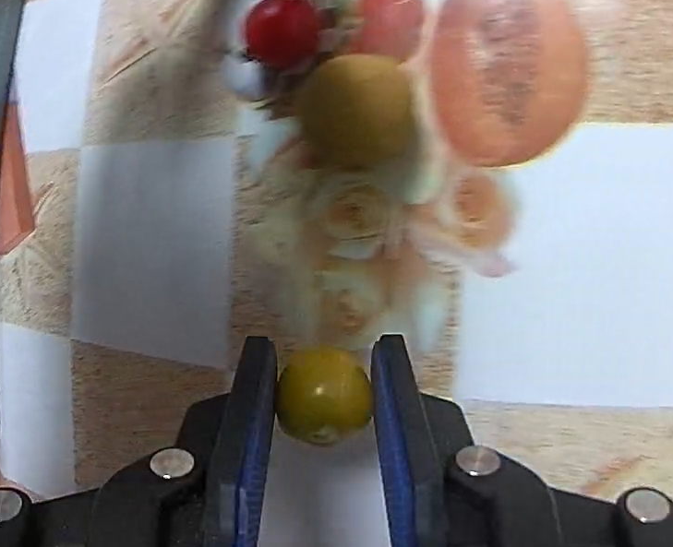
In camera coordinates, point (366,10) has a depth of 140 mm.
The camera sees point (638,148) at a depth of 117 mm.
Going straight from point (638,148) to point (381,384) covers 79 mm.
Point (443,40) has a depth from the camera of 133 mm.
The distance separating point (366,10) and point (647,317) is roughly 105 mm.
